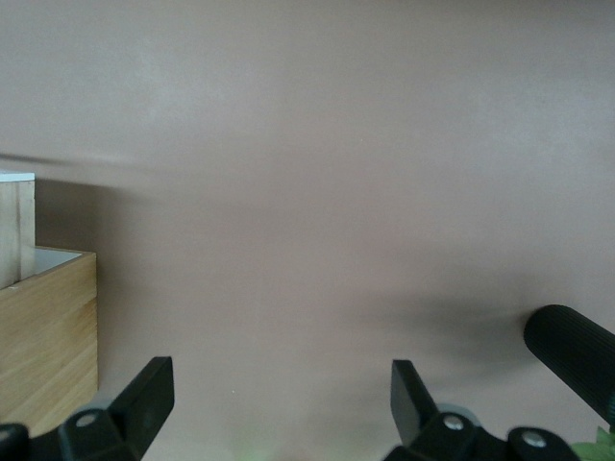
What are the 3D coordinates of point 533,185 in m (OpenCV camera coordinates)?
(0.339, -0.070, 0.558)

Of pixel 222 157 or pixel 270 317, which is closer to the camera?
pixel 222 157

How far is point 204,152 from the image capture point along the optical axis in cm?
55.5

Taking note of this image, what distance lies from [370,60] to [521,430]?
520 mm

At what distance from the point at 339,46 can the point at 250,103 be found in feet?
0.490

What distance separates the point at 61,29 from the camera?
52.3cm

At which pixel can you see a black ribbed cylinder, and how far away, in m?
(572,356), 0.498 m

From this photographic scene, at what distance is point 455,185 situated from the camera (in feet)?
1.838

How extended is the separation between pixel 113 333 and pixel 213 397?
201 mm

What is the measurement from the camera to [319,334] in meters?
0.616

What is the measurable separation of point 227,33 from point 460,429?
559mm

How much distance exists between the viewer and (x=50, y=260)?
1.770ft

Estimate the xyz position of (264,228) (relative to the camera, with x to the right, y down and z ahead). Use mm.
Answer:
(-70, -6, 579)

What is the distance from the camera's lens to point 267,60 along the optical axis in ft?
1.727

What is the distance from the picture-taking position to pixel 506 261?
58.4cm

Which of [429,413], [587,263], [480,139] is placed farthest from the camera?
[587,263]

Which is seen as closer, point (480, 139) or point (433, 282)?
point (480, 139)

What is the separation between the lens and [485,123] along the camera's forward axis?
54.0 centimetres
